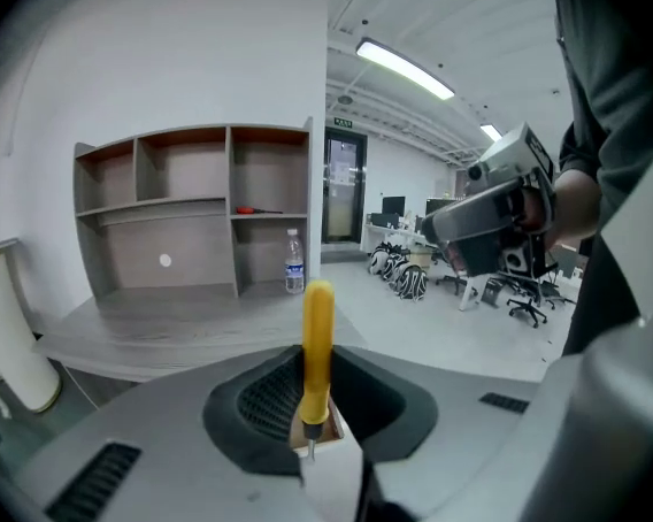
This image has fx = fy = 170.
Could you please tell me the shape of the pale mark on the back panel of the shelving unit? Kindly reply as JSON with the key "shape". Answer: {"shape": "round"}
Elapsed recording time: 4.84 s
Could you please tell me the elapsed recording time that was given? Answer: It is 4.84 s.
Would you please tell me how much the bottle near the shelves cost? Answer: I'm sorry, but the photo doesn't show what the bottle cost.
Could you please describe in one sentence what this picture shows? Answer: This wide-angle view shows a yellow-handled tool upright in front of a gray desk with shelves, with a person holding a device on the right and an office-like room with chairs and monitors in the background.
Where along the depth axis is the yellow-handled screwdriver seen at (316, 343), counting from the camera? (in centimeters) Answer in a sentence. Answer: The yellow-handled screwdriver seen at (316, 343) sits 10 cm from the camera.
